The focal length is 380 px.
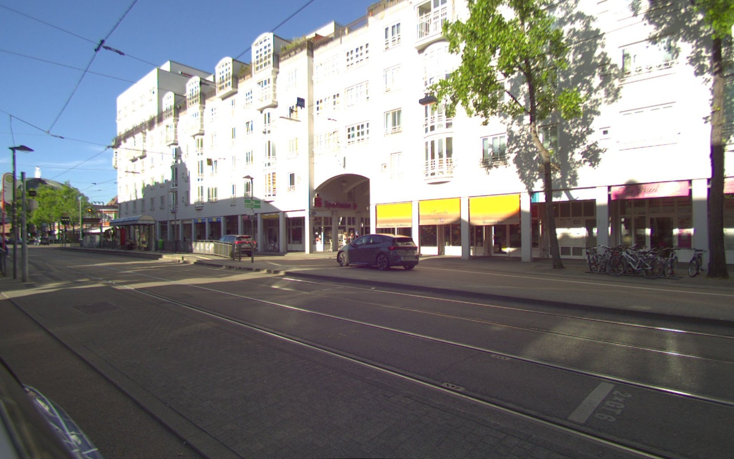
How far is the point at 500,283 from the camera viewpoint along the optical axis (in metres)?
11.7

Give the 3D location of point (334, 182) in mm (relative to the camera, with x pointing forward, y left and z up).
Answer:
(32311, 2296, 3772)

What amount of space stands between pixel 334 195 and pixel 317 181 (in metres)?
2.47

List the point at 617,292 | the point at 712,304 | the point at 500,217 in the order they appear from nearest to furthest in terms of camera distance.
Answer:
the point at 712,304 < the point at 617,292 < the point at 500,217

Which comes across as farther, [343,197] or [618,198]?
[343,197]

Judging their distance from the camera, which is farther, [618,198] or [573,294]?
[618,198]

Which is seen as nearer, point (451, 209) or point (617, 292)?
point (617, 292)

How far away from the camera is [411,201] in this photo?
77.4 ft

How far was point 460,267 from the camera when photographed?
61.3ft

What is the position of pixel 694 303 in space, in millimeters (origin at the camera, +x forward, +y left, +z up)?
(7893, -6902, -1521)

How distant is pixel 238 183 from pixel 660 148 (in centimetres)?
3215

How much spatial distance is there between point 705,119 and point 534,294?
40.1 ft

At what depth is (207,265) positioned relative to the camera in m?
19.7

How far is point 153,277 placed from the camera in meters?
15.3

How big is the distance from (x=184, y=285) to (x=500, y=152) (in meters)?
16.3

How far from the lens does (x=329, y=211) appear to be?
3178cm

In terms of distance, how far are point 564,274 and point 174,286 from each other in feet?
46.9

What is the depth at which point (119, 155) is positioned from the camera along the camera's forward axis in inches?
2386

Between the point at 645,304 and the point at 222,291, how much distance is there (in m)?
10.2

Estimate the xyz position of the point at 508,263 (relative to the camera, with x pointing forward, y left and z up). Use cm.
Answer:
(1929, -744, -173)

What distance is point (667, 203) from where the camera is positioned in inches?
703

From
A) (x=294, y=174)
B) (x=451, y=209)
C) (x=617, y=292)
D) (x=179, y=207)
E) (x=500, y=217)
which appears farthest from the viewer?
(x=179, y=207)

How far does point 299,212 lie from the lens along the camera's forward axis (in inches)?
1334
